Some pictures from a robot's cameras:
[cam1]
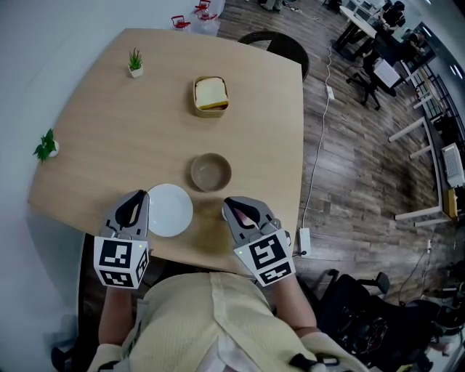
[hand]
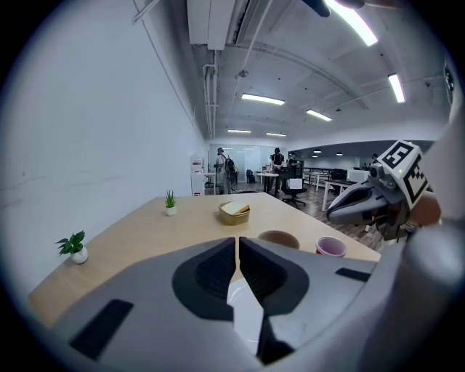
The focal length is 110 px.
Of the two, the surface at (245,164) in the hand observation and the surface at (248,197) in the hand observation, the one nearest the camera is the surface at (248,197) in the hand observation.
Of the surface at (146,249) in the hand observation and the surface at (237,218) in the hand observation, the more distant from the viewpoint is the surface at (237,218) in the hand observation.
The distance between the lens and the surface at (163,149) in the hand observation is 111.9 cm.
